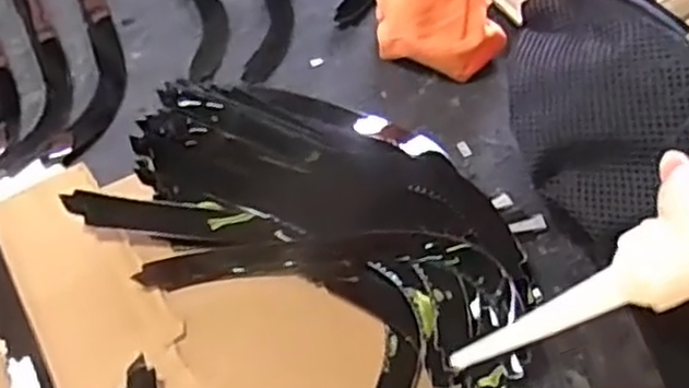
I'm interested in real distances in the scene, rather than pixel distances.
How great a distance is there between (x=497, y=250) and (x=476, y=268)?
14 mm

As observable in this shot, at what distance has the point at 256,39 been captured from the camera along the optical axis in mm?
519

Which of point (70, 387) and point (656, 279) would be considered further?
point (70, 387)

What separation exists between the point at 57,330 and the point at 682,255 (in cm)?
30.6

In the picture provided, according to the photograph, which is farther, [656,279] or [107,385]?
[107,385]

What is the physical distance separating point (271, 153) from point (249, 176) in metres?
0.018

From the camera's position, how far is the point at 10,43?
528mm

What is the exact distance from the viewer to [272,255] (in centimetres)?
43.1

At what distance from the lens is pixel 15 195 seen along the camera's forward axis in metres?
0.455

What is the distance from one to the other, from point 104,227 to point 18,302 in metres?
0.056

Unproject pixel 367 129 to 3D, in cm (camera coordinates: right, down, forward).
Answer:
(1.4, -3.7, 43.5)

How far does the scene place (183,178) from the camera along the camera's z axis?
44.1cm

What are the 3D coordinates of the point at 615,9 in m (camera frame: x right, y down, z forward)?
(0.147, -0.100, 0.404)

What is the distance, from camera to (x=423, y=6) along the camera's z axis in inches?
18.50

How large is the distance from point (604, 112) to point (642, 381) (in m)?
0.142

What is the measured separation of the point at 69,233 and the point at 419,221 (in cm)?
19.2

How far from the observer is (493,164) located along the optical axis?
46.4 centimetres

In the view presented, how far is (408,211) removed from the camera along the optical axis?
42.0 cm

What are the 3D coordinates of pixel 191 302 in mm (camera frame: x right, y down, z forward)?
(-80, 57, 421)

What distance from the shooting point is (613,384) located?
15.75 inches
